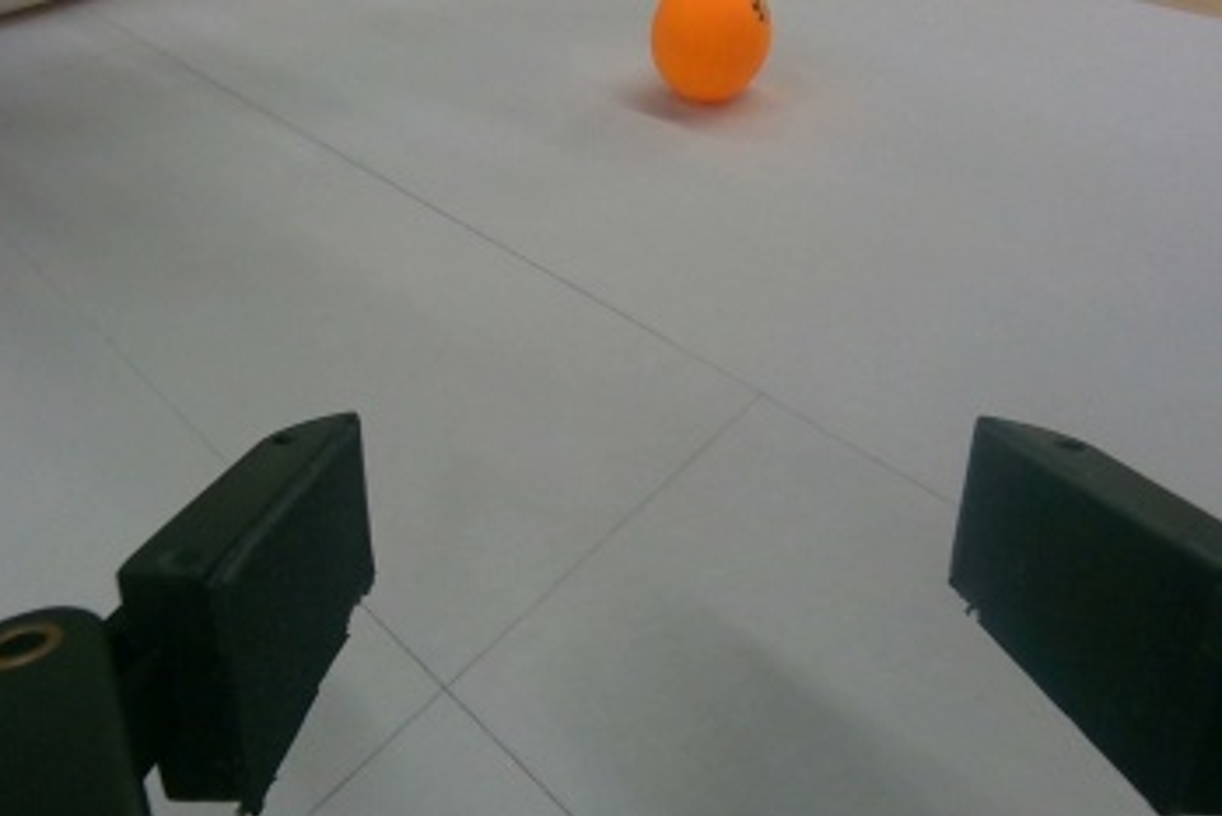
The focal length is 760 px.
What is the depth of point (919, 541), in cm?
14.8
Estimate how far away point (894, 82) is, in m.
0.279
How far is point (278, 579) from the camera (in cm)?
7.3
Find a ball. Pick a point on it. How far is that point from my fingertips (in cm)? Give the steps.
Where the fingertips would meet: pixel (650, 464), depth: about 11.2 cm
Ball: pixel (709, 47), depth: about 24.3 cm
Forward = object depth - fingertip depth = 24.3 - 11.2 = 13.1 cm
Right of the fingertips: about 2.9 cm
Down from the fingertips: about -12.6 cm
Distance = sqrt(forward^2 + right^2 + down^2) = sqrt(13.1^2 + 2.9^2 + (-12.6)^2) = 18.4 cm
